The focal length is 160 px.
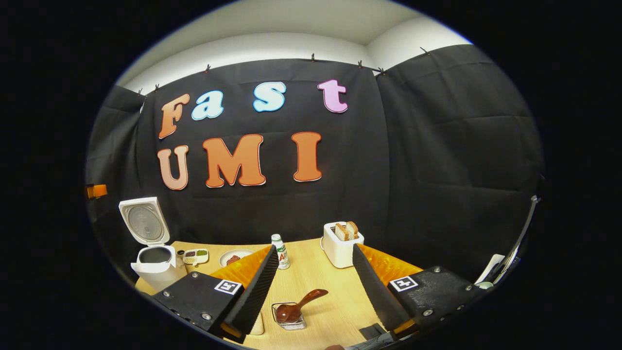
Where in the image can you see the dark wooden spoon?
(302,304)

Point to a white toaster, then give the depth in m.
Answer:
[340,247], 0.503 m

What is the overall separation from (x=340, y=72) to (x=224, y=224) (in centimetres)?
137.2

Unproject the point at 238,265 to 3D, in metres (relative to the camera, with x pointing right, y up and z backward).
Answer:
(-0.060, -0.079, -0.095)

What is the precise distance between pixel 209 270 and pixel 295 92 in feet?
3.875

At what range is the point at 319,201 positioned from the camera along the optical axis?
2.981 ft

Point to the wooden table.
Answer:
(336, 311)

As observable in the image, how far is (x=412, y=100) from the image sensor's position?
68.4 cm

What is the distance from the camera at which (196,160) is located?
716mm

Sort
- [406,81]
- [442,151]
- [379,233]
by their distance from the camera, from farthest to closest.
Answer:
[379,233], [406,81], [442,151]

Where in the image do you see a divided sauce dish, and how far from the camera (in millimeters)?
(195, 254), 564 millimeters

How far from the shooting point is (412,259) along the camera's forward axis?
2.197 feet

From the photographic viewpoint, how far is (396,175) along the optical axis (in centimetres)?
87.1

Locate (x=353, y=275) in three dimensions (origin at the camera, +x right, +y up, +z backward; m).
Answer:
(0.153, -0.420, -0.465)

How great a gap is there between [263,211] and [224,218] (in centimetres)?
25.6

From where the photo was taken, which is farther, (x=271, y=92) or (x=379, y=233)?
(x=379, y=233)

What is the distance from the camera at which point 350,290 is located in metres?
0.385

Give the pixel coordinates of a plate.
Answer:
(244, 253)

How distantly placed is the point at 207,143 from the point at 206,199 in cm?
37.4

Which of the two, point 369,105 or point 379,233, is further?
point 379,233

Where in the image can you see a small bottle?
[280,252]

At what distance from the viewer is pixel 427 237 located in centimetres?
61.4

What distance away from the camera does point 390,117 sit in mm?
876
